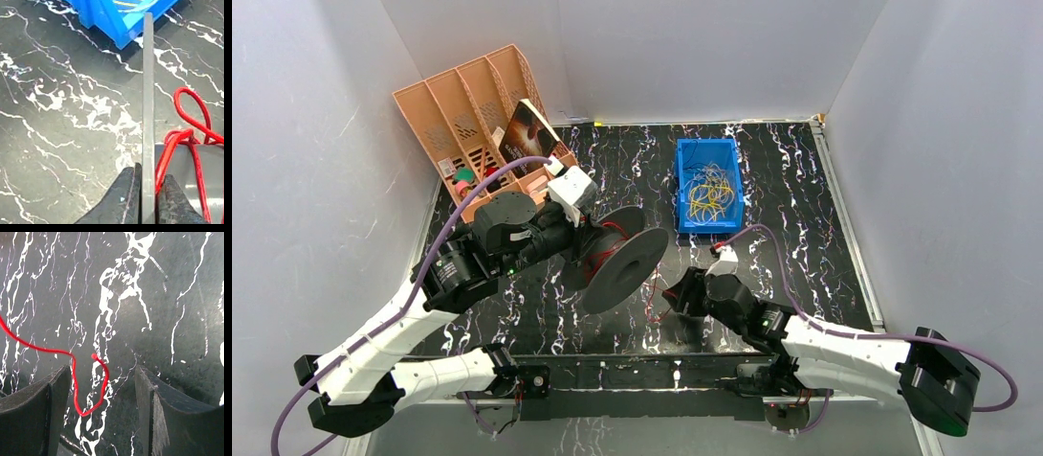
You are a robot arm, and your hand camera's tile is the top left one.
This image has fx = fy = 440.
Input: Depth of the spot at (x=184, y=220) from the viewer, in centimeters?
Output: Its depth is about 9.5 centimeters.
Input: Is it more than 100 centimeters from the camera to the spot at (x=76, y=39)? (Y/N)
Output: N
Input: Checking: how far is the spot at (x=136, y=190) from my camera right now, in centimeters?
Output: That's 11.9 centimeters.
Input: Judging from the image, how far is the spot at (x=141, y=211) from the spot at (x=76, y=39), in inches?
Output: About 18.4 inches apart.
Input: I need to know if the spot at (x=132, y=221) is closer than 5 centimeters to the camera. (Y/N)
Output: N
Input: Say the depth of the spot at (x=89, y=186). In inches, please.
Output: Roughly 19.3 inches.
